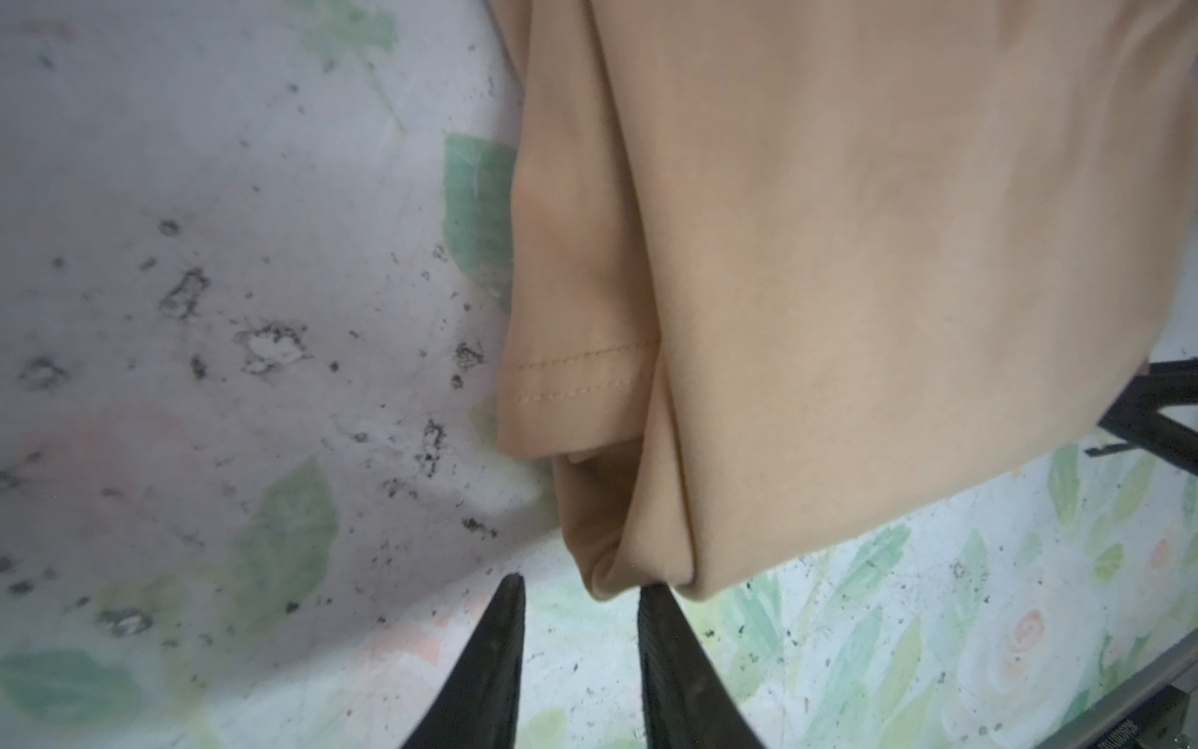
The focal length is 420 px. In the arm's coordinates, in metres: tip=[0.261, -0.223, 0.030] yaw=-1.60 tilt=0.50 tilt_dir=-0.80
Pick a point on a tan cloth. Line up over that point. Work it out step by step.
Tan cloth: pixel (850, 211)
Spot straight below the gripper: (554, 556)
Offset right in the image ≈ 0.050 m
Offset up in the image ≈ 0.078 m
Image right, in the arm's axes = (cos(yaw), sin(yaw)) = (cos(-1.60), sin(-1.60)) = (-0.029, -1.000)
Image up, in the arm's axes = (-sin(yaw), cos(yaw)) = (1.000, -0.029)
Move = offset right · image right + offset up · image up = 0.050 · (-0.029, -1.000) + 0.078 · (1.000, -0.029) = (0.077, -0.052) m
New position = tip + move = (0.261, -0.223) + (0.077, -0.052) = (0.338, -0.275) m
Length of the move = √(0.077² + (-0.052)²) = 0.093 m
Already lined up (within 0.02 m)? 0.093 ≥ 0.02, so no
